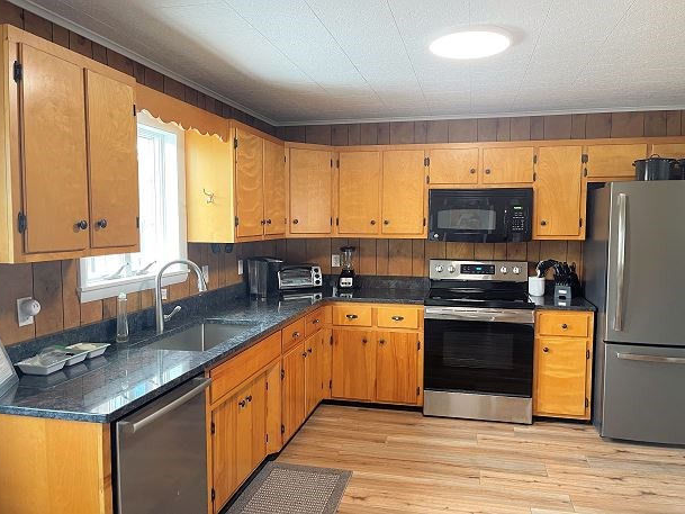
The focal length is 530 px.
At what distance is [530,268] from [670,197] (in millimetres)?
1178

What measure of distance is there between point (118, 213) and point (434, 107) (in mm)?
2545

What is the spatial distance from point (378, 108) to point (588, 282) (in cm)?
199

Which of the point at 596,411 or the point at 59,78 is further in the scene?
the point at 596,411

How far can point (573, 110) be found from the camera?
3953 mm

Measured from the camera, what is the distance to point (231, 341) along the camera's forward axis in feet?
8.25

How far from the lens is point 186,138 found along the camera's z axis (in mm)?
3224

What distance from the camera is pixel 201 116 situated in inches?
113

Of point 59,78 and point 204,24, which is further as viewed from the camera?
point 204,24

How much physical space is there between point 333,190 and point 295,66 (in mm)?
1396

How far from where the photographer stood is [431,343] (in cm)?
377

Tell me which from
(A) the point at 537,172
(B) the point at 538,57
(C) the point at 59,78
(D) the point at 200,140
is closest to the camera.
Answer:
(C) the point at 59,78

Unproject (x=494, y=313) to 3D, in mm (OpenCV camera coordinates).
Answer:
(1049, 389, 3638)

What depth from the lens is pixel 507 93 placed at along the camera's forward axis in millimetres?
3456

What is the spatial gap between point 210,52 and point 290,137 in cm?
193

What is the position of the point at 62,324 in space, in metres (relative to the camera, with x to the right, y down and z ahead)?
(-1.20, 0.29, 2.27)

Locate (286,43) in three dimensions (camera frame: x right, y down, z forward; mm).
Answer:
(-265, -1009, 2487)

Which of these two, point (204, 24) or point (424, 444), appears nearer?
point (204, 24)

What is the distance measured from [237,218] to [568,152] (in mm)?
2399

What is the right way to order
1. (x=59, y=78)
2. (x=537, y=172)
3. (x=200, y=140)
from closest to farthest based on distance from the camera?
(x=59, y=78) → (x=200, y=140) → (x=537, y=172)

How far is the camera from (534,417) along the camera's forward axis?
148 inches

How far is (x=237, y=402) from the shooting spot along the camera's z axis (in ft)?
8.34

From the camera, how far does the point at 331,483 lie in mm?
2850
